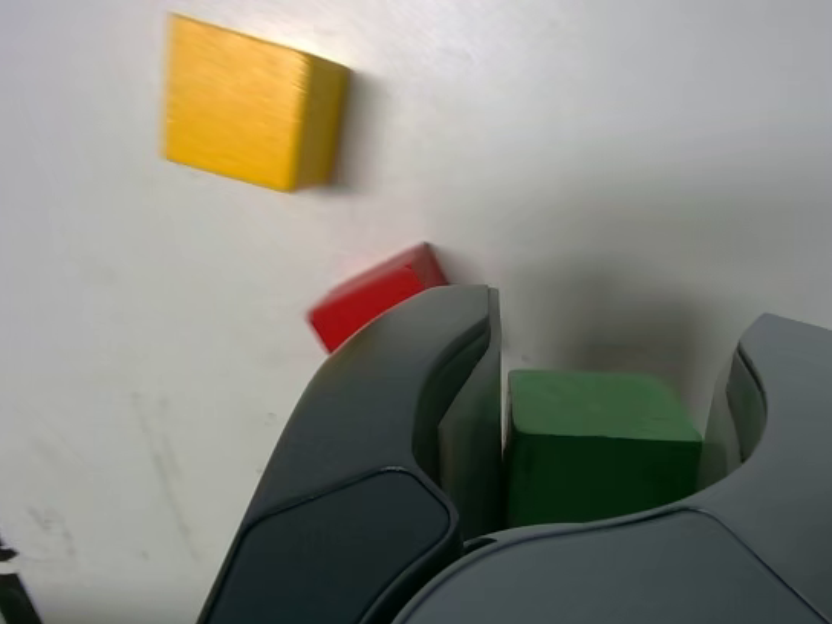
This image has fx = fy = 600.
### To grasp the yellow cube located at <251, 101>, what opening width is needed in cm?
3.9

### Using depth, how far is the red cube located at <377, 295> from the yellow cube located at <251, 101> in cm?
6.7

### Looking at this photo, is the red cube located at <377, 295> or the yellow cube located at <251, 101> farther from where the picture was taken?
red cube

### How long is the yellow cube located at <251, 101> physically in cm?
5.8

